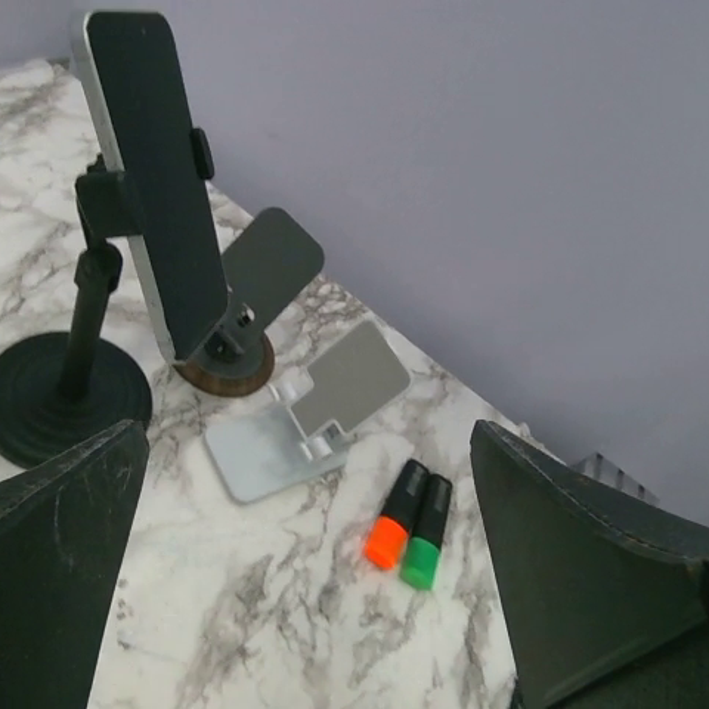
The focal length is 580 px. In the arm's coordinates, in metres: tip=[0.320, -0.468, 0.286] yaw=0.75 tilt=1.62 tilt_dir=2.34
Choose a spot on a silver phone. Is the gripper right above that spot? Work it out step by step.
Silver phone: at (127, 70)
Going straight down, the gripper lands at: (121, 686)
Offset right in the image ≈ -0.082 m
Offset up in the image ≈ 0.150 m
Image right, in the arm's axes = (cos(yaw), sin(yaw)) = (cos(0.75), sin(0.75)) = (0.732, 0.682)
Image up, in the arm's axes = (-sin(yaw), cos(yaw)) = (-0.682, 0.732)
Move = offset right · image right + offset up · image up = -0.082 · (0.732, 0.682) + 0.150 · (-0.682, 0.732) = (-0.162, 0.054) m
New position = tip + move = (0.320, -0.468) + (-0.162, 0.054) = (0.158, -0.414) m
Distance to move = √((-0.162)² + 0.054²) = 0.171 m
Lined up (within 0.02 m)? 0.171 ≥ 0.02, so no
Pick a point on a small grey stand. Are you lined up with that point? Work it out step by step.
Small grey stand: at (281, 446)
Going straight down, the gripper lands at: (121, 686)
Offset right in the image ≈ 0.080 m
Offset up in the image ≈ 0.178 m
Image right, in the arm's axes = (cos(yaw), sin(yaw)) = (cos(0.75), sin(0.75)) = (0.732, 0.682)
Image up, in the arm's axes = (-sin(yaw), cos(yaw)) = (-0.682, 0.732)
Move = offset right · image right + offset up · image up = 0.080 · (0.732, 0.682) + 0.178 · (-0.682, 0.732) = (-0.063, 0.185) m
New position = tip + move = (0.320, -0.468) + (-0.063, 0.185) = (0.257, -0.283) m
Distance to move = √((-0.063)² + 0.185²) = 0.195 m
Lined up (within 0.02 m)? 0.195 ≥ 0.02, so no
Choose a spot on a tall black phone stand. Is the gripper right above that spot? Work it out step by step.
Tall black phone stand: at (58, 387)
Going straight down, the gripper lands at: (121, 686)
Offset right in the image ≈ -0.087 m
Offset up in the image ≈ 0.166 m
Image right, in the arm's axes = (cos(yaw), sin(yaw)) = (cos(0.75), sin(0.75)) = (0.732, 0.682)
Image up, in the arm's axes = (-sin(yaw), cos(yaw)) = (-0.682, 0.732)
Move = offset right · image right + offset up · image up = -0.087 · (0.732, 0.682) + 0.166 · (-0.682, 0.732) = (-0.177, 0.062) m
New position = tip + move = (0.320, -0.468) + (-0.177, 0.062) = (0.143, -0.406) m
Distance to move = √((-0.177)² + 0.062²) = 0.188 m
Lined up (within 0.02 m)? 0.188 ≥ 0.02, so no
